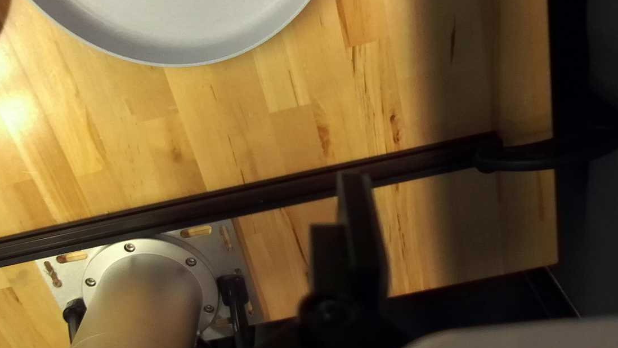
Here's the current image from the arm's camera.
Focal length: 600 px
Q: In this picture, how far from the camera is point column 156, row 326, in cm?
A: Looks like 44.3 cm.
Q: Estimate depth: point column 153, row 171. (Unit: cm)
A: About 50.9 cm from the camera.
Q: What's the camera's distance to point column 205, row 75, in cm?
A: Looks like 47.4 cm.
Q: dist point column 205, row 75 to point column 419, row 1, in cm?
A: They're about 17.2 cm apart.
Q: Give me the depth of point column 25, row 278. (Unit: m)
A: Approximately 0.552 m.
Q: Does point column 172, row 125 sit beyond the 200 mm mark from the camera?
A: Yes
